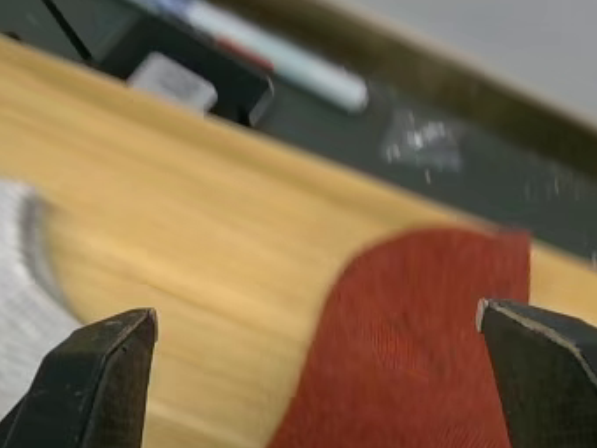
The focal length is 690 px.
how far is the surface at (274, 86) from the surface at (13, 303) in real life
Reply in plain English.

Straight-line distance, the surface at (13, 303) to the surface at (274, 86): 35.5 inches.

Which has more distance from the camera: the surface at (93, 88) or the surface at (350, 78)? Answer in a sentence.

Between the surface at (350, 78) and the surface at (93, 88), the object deeper in the scene is the surface at (350, 78).

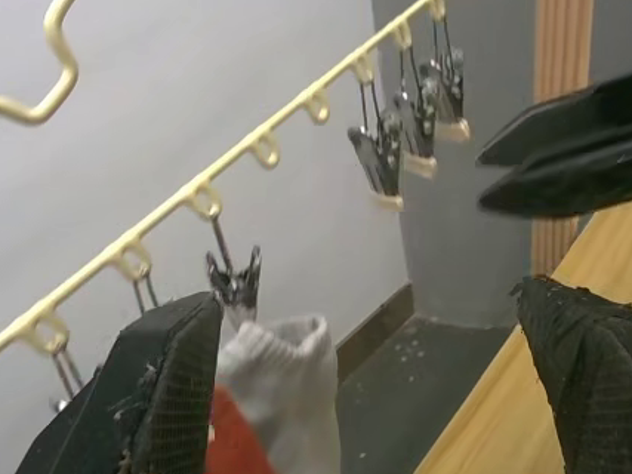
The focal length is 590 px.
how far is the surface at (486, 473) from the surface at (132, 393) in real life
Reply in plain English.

Straight-line distance, the surface at (132, 393) to the surface at (486, 473): 14.4 inches.

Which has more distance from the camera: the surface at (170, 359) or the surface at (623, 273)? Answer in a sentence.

Between the surface at (623, 273) and the surface at (170, 359), the object deeper in the scene is the surface at (623, 273).

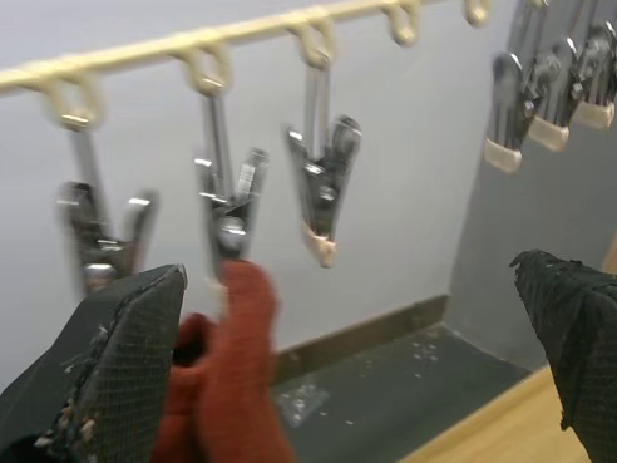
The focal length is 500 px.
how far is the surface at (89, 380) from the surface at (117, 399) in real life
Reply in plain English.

Straight-line distance, the surface at (117, 399) to the surface at (89, 380): 0.3 inches.

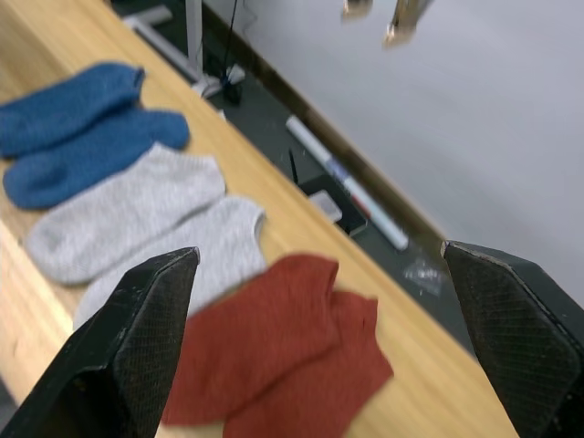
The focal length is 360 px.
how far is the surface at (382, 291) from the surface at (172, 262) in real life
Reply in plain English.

Straight-line distance, the surface at (172, 262) to the surface at (382, 291): 11.9 inches.

